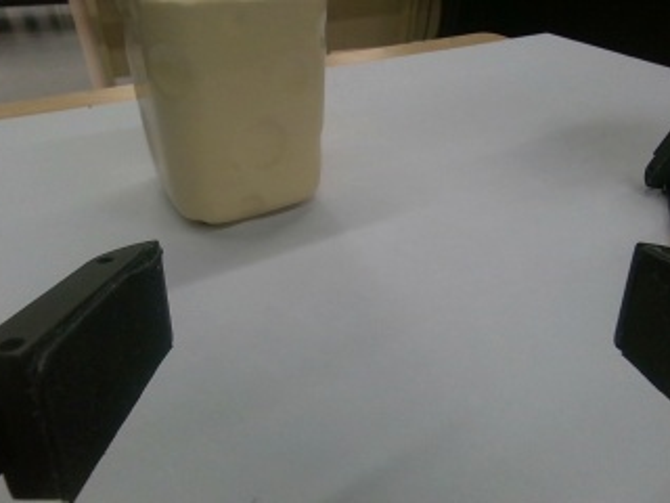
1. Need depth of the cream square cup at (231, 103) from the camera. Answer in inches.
The depth is 8.0 in.
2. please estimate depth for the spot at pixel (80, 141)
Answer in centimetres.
It's roughly 32.7 cm from the lens.
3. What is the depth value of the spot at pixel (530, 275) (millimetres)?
Its depth is about 229 mm.
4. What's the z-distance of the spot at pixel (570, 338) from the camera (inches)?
7.8 in.
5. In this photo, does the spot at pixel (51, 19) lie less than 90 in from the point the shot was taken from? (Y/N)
N
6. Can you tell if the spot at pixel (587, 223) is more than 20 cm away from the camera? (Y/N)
Y
